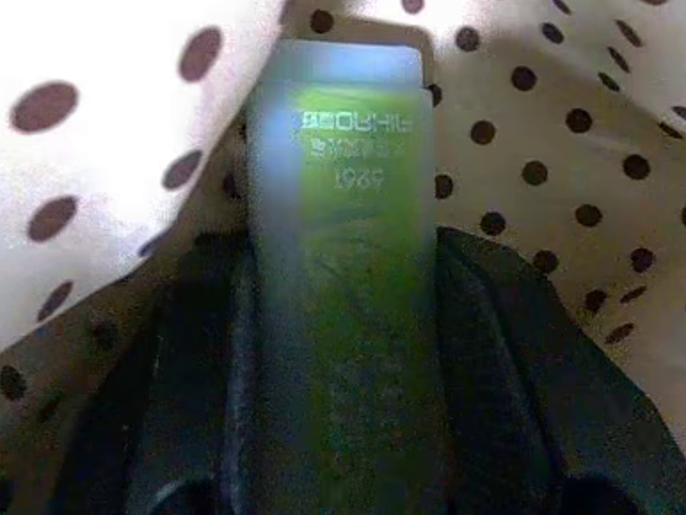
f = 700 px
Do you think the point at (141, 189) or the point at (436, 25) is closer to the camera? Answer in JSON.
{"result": "point at (141, 189)"}

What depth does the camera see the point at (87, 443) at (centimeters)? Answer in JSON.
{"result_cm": 6.3}

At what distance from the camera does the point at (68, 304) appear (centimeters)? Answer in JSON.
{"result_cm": 7.3}

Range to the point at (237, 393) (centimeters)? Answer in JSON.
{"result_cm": 7.0}

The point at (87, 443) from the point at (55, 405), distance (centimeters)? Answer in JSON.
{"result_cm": 3.0}

